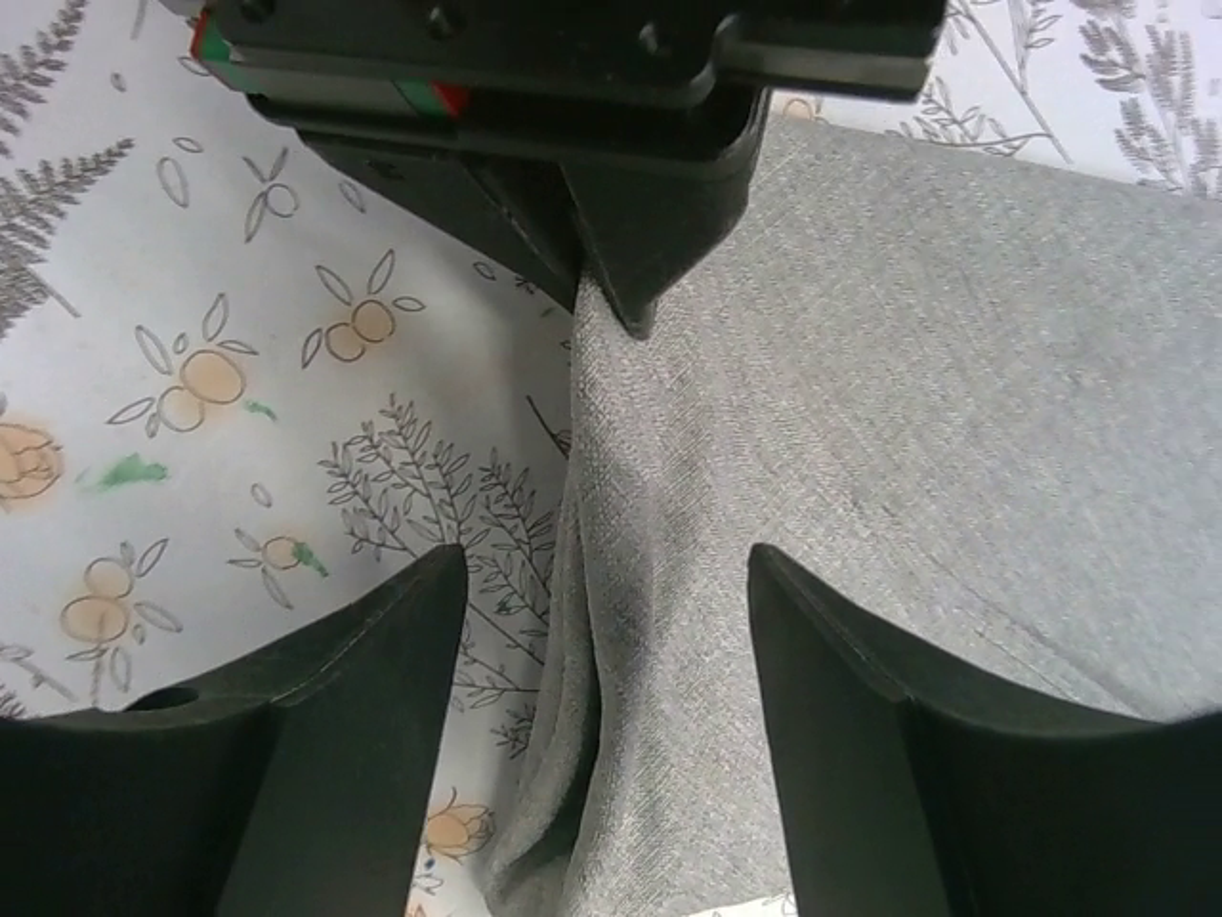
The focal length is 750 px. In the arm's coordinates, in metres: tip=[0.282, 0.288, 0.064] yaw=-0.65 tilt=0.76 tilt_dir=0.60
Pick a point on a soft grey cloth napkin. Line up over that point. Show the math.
Soft grey cloth napkin: at (936, 381)
Where the gripper would land: (569, 528)
Offset right in the image ≈ 0.117 m
Offset up in the image ≈ 0.033 m
Image right, in the arm's axes = (cos(yaw), sin(yaw)) = (cos(-0.65), sin(-0.65)) = (0.796, -0.605)
Image up, in the arm's axes = (-sin(yaw), cos(yaw)) = (0.605, 0.796)
Move = offset right × image right + offset up × image up = 0.117 × (0.796, -0.605) + 0.033 × (0.605, 0.796) = (0.113, -0.045) m
Goal = tip + move = (0.282, 0.288) + (0.113, -0.045) = (0.395, 0.243) m
Distance to move = √(0.113² + (-0.045)²) = 0.122 m
Lined up already (within 0.02 m)? 0.122 ≥ 0.02, so no
